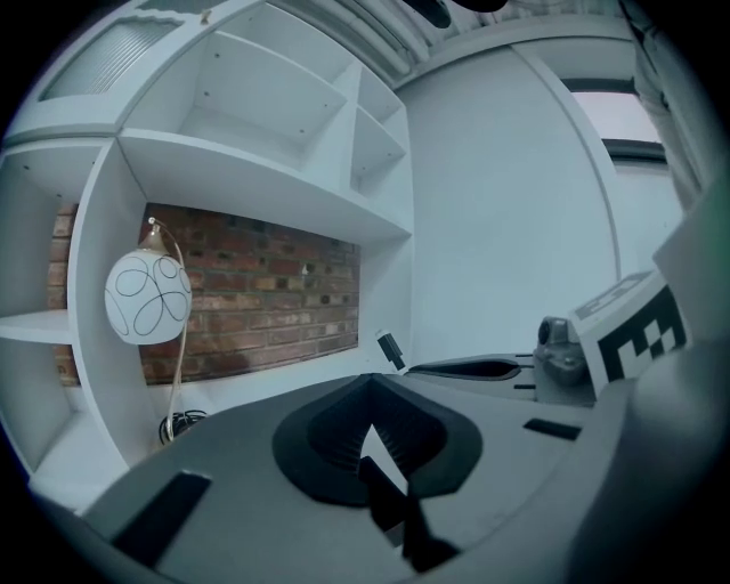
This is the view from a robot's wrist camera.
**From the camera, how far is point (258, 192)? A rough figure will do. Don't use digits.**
twenty-eight centimetres

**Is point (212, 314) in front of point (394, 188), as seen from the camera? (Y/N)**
Y

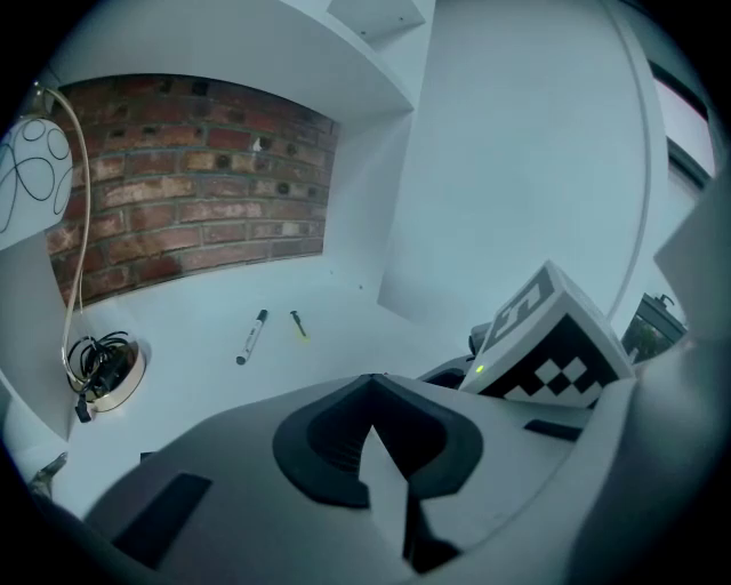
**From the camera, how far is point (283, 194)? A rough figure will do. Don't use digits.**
forty-four centimetres

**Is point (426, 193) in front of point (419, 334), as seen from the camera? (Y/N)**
N

